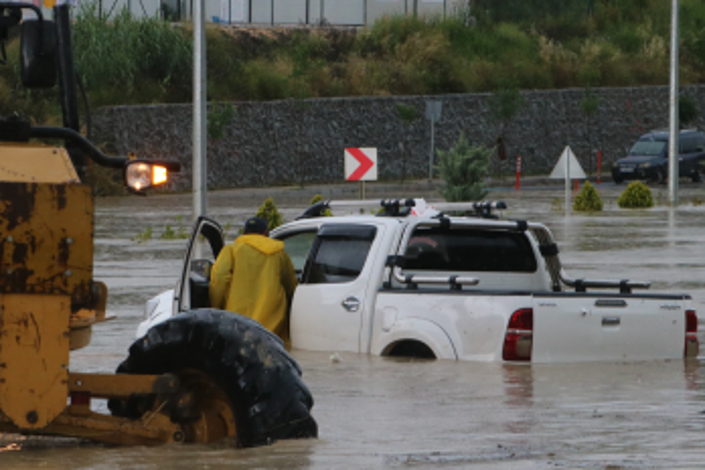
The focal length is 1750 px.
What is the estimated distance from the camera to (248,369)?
30.4 ft

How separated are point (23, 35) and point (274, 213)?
21.0m

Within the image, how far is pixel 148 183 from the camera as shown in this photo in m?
9.13

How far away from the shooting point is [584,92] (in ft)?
224

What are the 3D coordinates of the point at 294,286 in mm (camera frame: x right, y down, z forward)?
(-489, 438, 14873)

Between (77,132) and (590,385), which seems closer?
(77,132)

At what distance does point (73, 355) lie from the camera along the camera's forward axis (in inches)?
570

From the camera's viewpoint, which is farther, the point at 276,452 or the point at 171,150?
the point at 171,150

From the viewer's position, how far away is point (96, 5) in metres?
63.5

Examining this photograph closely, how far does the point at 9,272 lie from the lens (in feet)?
27.1

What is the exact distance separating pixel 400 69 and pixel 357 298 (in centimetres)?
5182

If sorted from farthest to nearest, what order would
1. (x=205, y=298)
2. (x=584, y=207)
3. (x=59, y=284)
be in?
(x=584, y=207) > (x=205, y=298) > (x=59, y=284)

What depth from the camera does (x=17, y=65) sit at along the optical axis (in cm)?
990

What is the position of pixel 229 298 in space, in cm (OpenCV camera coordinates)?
(-101, 53, 1440)

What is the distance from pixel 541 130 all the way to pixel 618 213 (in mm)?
24320

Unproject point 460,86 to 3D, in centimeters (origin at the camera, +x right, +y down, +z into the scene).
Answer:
(409, -563, 6663)

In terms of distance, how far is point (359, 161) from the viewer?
33060mm

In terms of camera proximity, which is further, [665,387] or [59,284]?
[665,387]

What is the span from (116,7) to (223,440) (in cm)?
5841

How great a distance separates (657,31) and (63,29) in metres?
70.6

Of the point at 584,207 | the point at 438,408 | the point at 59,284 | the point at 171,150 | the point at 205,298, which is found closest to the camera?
the point at 59,284

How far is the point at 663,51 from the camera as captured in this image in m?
75.0

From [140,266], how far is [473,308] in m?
14.5
